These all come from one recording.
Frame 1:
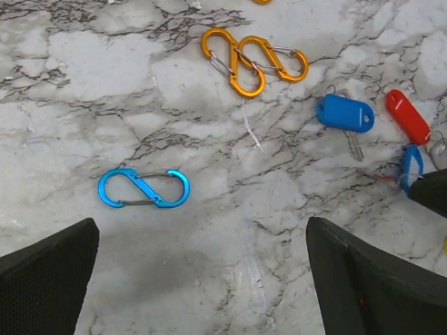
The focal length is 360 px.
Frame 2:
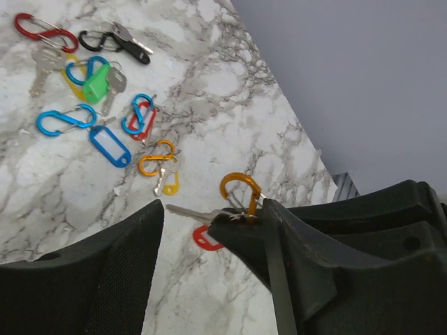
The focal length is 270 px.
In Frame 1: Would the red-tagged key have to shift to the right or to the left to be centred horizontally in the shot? left
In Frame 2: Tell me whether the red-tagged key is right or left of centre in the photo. left
